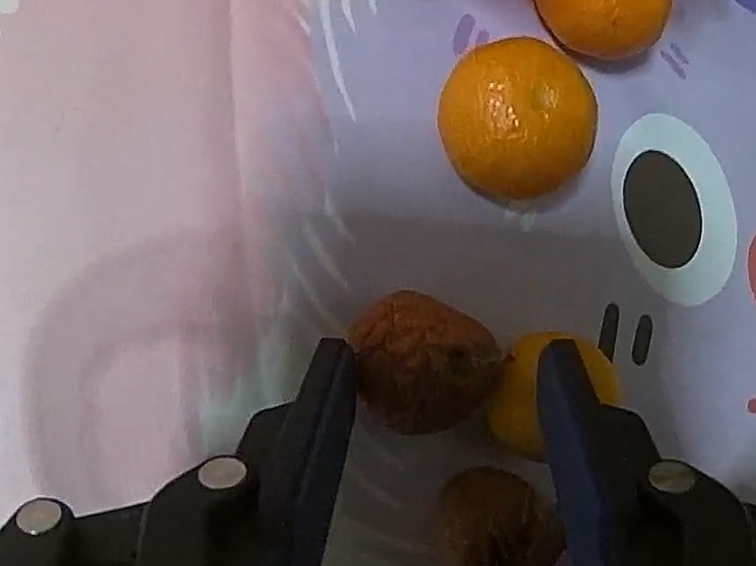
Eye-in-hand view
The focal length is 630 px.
> Starting from the middle of the photo, should the arm slide right or left to touch the orange @ column 517, row 115?
right
> If this photo were rotated a quarter turn anticlockwise, which part would the orange @ column 517, row 115 end up in, top or bottom?
top
